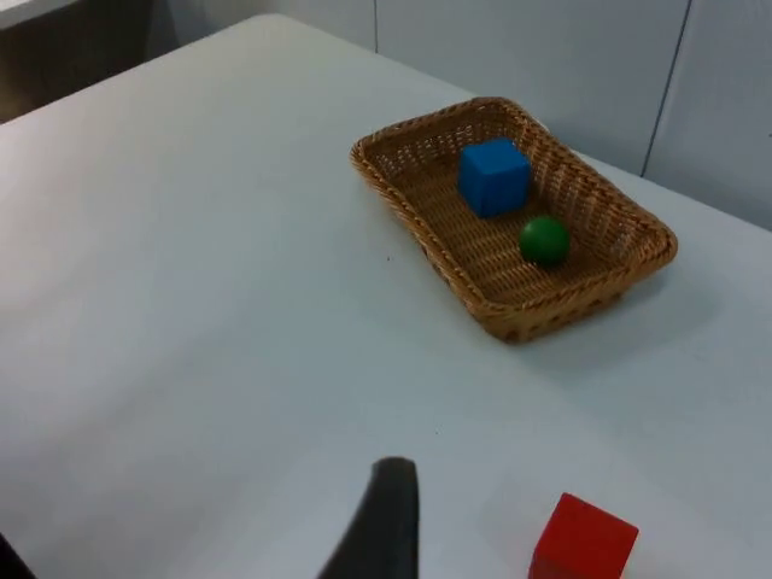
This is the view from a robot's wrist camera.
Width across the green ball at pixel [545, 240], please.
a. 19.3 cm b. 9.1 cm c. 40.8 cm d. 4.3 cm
d

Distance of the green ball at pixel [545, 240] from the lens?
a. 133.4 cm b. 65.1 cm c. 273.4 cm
b

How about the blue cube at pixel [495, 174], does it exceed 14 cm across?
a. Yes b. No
b

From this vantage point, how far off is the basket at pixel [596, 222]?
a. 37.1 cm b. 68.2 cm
b

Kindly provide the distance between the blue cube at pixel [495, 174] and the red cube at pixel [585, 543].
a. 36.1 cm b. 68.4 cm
a

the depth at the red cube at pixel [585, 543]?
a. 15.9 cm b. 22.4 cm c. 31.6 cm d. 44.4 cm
d

